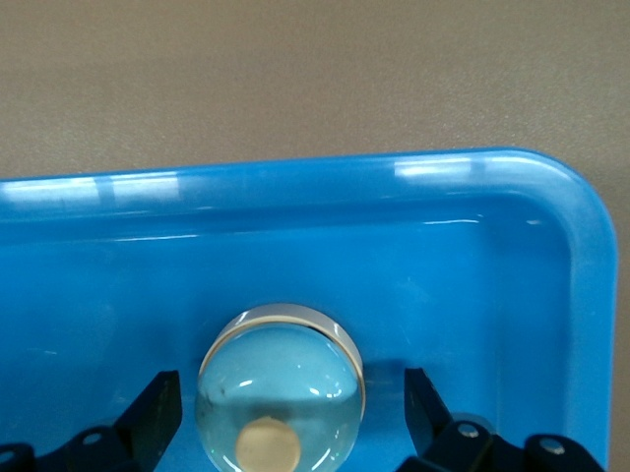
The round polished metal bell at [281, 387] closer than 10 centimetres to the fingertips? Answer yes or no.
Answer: Yes
